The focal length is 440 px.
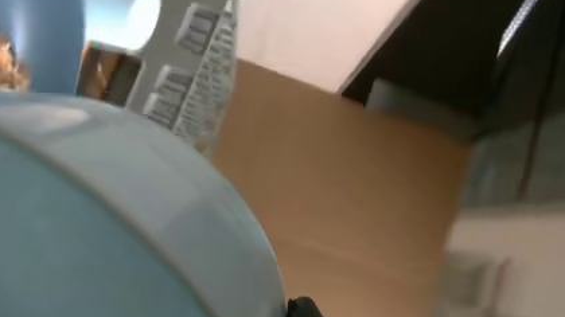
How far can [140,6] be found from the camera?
0.33 metres

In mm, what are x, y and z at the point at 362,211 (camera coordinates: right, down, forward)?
(210, 140, 1149)

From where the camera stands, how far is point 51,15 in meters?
0.31

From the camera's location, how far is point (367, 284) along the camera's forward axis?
44.12 inches

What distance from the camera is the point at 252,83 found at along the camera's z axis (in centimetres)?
117.1

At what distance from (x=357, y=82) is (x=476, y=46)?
373 mm

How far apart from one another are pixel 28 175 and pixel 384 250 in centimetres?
110.1

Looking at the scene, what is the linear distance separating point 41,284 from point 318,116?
42.44 inches

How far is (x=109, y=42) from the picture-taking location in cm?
34.3

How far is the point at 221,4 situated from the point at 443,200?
0.84 meters

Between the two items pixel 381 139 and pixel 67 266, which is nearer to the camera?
pixel 67 266

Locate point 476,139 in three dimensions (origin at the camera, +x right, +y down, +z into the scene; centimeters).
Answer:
(54.5, -5.4, 122.6)

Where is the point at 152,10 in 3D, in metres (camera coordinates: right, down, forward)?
(-0.105, -0.121, 0.355)

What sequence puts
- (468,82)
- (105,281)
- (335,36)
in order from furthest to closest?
1. (468,82)
2. (335,36)
3. (105,281)

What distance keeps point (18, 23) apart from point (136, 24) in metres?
0.08

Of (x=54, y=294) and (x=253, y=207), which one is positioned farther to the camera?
(x=253, y=207)

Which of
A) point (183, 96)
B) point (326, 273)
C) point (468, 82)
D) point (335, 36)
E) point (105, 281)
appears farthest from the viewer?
point (326, 273)

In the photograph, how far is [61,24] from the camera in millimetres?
318

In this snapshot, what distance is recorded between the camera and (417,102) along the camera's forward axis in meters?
1.23

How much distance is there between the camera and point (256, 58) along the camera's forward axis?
113.8 centimetres

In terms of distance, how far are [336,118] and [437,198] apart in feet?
1.13

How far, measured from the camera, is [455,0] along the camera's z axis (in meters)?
0.71
